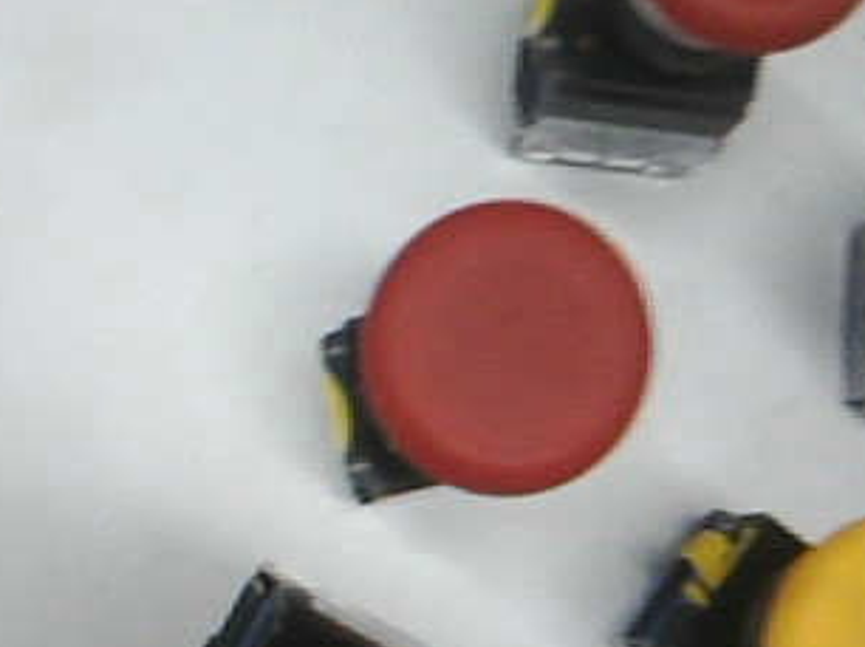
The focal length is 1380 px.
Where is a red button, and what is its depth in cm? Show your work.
Position in the image: (507, 320)
Edges: (441, 478), (572, 218)
Size in the image = sqrt((572 - 441)^2 + (478 - 218)^2) = 291 px
Real size ≈ 3.8 cm
Depth = focal length * real size / size in the image = 1380 * 3.8 / 291 = 18.0 cm
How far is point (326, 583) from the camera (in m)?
0.248
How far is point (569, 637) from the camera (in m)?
0.253
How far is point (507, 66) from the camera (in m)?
0.256
